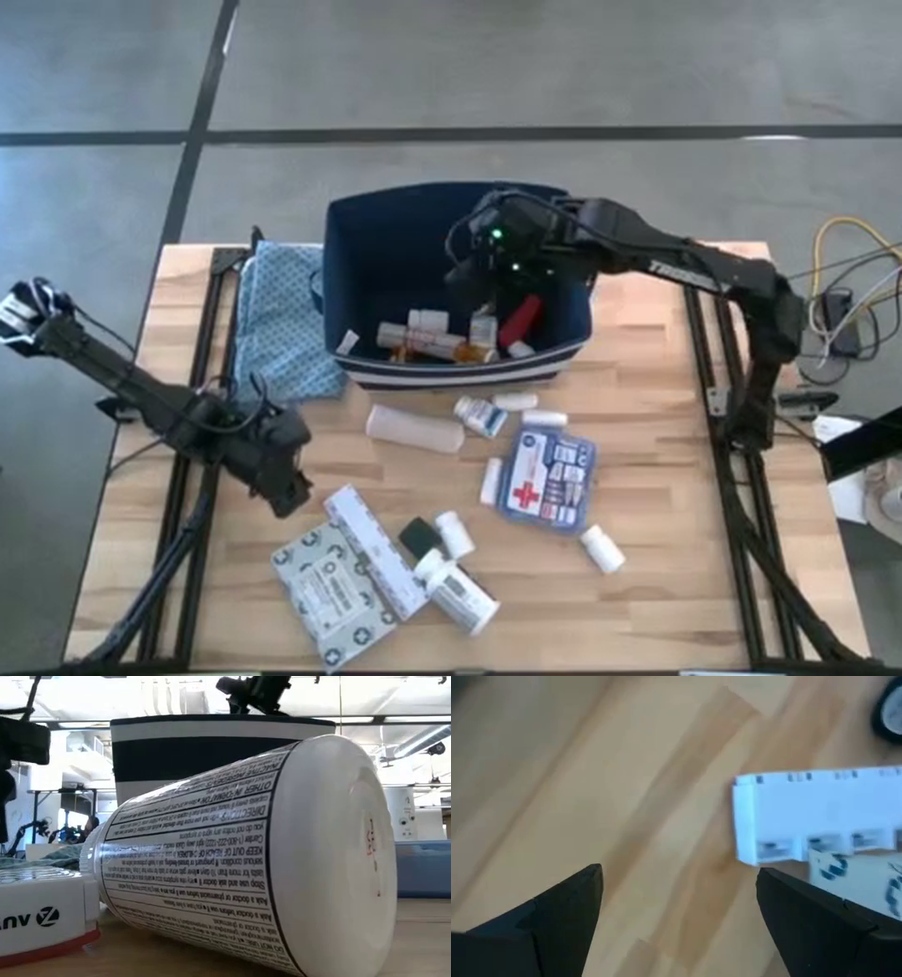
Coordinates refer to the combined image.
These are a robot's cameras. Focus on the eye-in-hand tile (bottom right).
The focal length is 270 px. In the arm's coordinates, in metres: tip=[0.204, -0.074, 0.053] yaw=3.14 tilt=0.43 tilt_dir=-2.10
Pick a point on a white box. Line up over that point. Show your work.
White box: at (820, 819)
Spot straight below the gripper: (649, 861)
Error right in the image ≈ 0.104 m
Error up in the image ≈ 0.026 m
Image right, in the arm's axes = (cos(yaw), sin(yaw)) = (cos(3.14), sin(3.14)) = (-1.000, 0.002)
Image up, in the arm's axes = (-sin(yaw), cos(yaw)) = (-0.002, -1.000)
Move = error right · image right + error up · image up = 0.104 · (-1.000, 0.002) + 0.026 · (-0.002, -1.000) = (-0.104, -0.026) m
Target = tip + move = (0.204, -0.074) + (-0.104, -0.026) = (0.100, -0.100) m
Length of the move = √((-0.104)² + (-0.026)²) = 0.107 m
Lined up before the move (within 0.02 m)? 0.107 ≥ 0.02, so no
